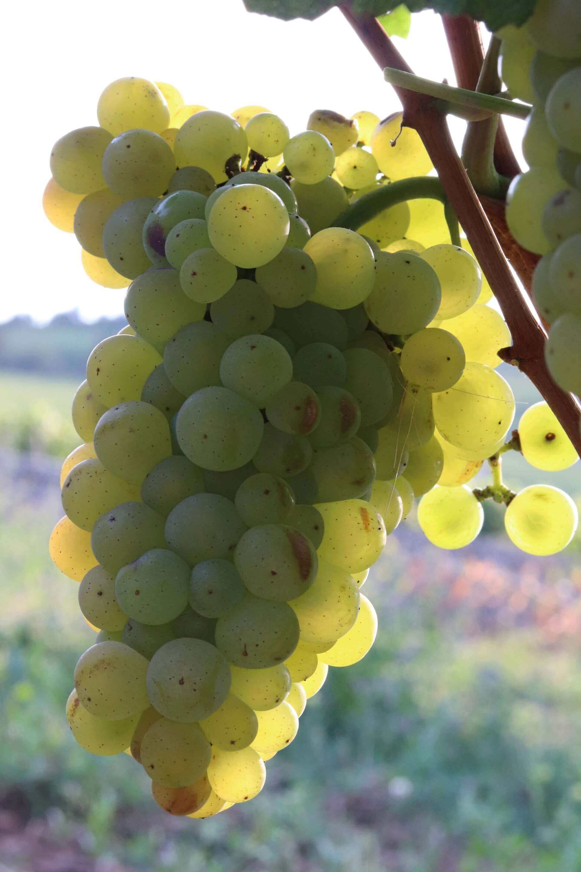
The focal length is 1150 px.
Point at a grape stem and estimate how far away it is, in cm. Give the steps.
Position in the image: (396, 197)
Edges: (333, 221), (448, 199)
Span in the image = √((448 - 333)² + (221 - 199)²) = 117 px
Actual span ≈ 2.0 cm
Depth = focal length × actual span / span in the image = 1150 × 2.0 / 117 = 19.7 cm
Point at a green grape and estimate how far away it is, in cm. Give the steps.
Position in the image: (475, 408)
Edges: (448, 441), (501, 376)
Span in the image = √((501 - 448)² + (441 - 376)²) = 84 px
Actual span ≈ 1.5 cm
Depth = focal length × actual span / span in the image = 1150 × 1.5 / 84 = 20.5 cm
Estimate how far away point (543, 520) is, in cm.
23.0
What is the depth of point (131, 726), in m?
0.198
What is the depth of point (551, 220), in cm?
14.8
